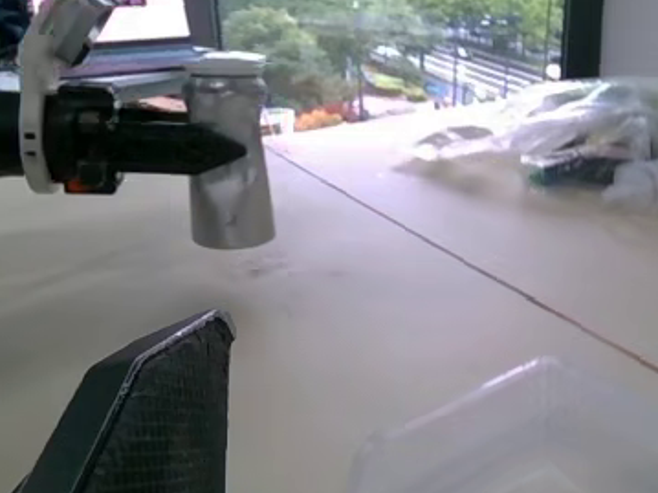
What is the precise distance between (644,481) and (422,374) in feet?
0.38

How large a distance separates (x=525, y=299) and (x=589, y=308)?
0.04 m

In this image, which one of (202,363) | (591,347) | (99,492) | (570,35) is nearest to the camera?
(99,492)

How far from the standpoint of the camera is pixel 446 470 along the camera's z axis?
277 millimetres

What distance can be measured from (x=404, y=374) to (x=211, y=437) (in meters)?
0.27

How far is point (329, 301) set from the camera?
43.1cm

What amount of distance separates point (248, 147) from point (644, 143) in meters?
0.33

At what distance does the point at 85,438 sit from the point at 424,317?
353 millimetres

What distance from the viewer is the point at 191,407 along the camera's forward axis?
0.290ft

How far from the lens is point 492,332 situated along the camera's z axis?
39.6 cm

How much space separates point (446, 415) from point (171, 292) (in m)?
0.22

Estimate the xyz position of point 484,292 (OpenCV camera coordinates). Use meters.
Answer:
(0.099, 0.029, 0.449)

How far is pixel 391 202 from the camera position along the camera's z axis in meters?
0.60

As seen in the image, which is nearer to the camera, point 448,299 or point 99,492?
point 99,492

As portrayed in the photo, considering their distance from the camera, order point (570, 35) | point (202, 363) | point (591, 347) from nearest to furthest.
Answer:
point (202, 363), point (591, 347), point (570, 35)

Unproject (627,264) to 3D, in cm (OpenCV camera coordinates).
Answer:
(20.7, 1.2, 48.2)

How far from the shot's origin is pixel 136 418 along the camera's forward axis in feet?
0.25

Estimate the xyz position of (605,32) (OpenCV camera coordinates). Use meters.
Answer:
(0.317, -0.246, 0.804)

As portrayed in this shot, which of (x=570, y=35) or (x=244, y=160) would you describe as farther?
(x=570, y=35)

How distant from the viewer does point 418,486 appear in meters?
0.27

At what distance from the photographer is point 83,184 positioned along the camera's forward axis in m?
0.41

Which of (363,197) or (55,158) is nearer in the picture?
(55,158)

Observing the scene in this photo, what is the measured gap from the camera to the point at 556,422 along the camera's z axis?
0.30 m
